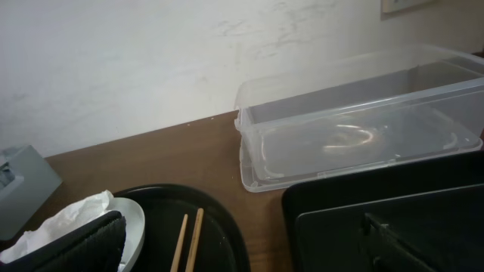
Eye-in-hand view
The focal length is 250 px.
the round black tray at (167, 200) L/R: Left
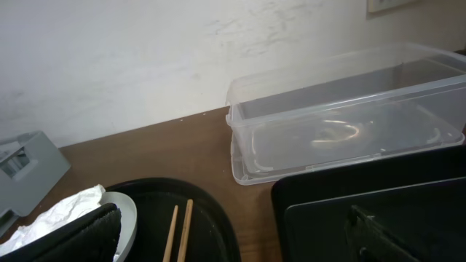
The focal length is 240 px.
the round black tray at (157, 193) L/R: Left
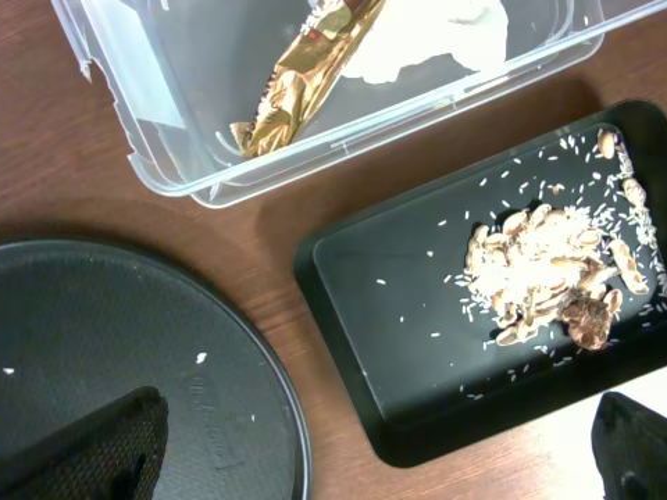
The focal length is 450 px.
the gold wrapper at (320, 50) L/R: Left
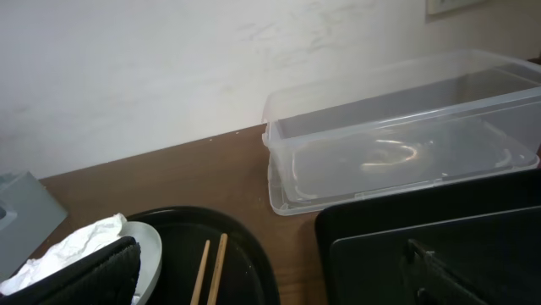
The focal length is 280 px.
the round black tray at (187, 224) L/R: Left
